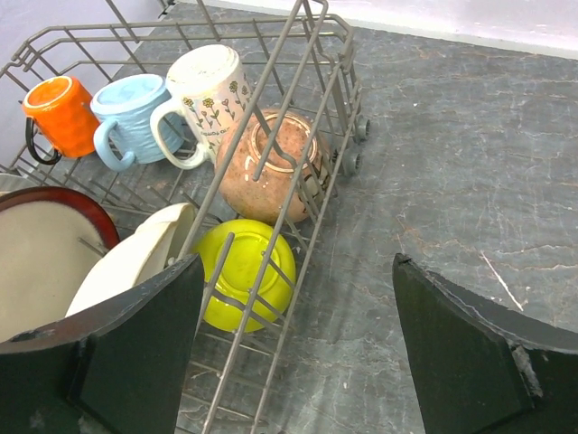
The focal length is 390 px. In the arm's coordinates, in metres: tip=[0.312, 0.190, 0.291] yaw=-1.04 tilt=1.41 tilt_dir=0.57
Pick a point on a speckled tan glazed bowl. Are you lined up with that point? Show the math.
Speckled tan glazed bowl: pixel (254, 198)
Where the gripper would land if lowered straight down: (372, 370)
Offset right in the image ≈ -0.091 m
Offset up in the image ≈ 0.146 m
Image right, in the arm's axes = (cos(yaw), sin(yaw)) = (cos(-1.04), sin(-1.04)) = (0.506, -0.862)
Image up, in the arm's axes = (-sin(yaw), cos(yaw)) = (0.862, 0.506)
Move = offset right × image right + offset up × image up = -0.091 × (0.506, -0.862) + 0.146 × (0.862, 0.506) = (0.080, 0.152) m
New position = tip + move = (0.312, 0.190) + (0.080, 0.152) = (0.392, 0.342) m
Length of the move = √(0.080² + 0.152²) = 0.172 m
Lined up (within 0.02 m)? 0.172 ≥ 0.02, so no
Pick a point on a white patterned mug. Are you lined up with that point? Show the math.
White patterned mug: pixel (206, 81)
Where the gripper would land if lowered straight down: (372, 370)
Offset right in the image ≈ -0.132 m
Offset up in the image ≈ 0.264 m
Image right, in the arm's axes = (cos(yaw), sin(yaw)) = (cos(-1.04), sin(-1.04)) = (0.506, -0.862)
Image up, in the arm's axes = (-sin(yaw), cos(yaw)) = (0.862, 0.506)
Move = offset right × image right + offset up × image up = -0.132 × (0.506, -0.862) + 0.264 × (0.862, 0.506) = (0.161, 0.247) m
New position = tip + move = (0.312, 0.190) + (0.161, 0.247) = (0.473, 0.437) m
Length of the move = √(0.161² + 0.247²) = 0.295 m
Lined up (within 0.02 m)? 0.295 ≥ 0.02, so no
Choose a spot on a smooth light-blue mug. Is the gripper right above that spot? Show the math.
Smooth light-blue mug: pixel (126, 101)
Where the gripper would land if lowered straight down: (372, 370)
Offset right in the image ≈ -0.259 m
Offset up in the image ≈ 0.300 m
Image right, in the arm's axes = (cos(yaw), sin(yaw)) = (cos(-1.04), sin(-1.04)) = (0.506, -0.862)
Image up, in the arm's axes = (-sin(yaw), cos(yaw)) = (0.862, 0.506)
Move = offset right × image right + offset up × image up = -0.259 × (0.506, -0.862) + 0.300 × (0.862, 0.506) = (0.128, 0.375) m
New position = tip + move = (0.312, 0.190) + (0.128, 0.375) = (0.440, 0.565) m
Length of the move = √(0.128² + 0.375²) = 0.396 m
Lined up (within 0.02 m)? 0.396 ≥ 0.02, so no
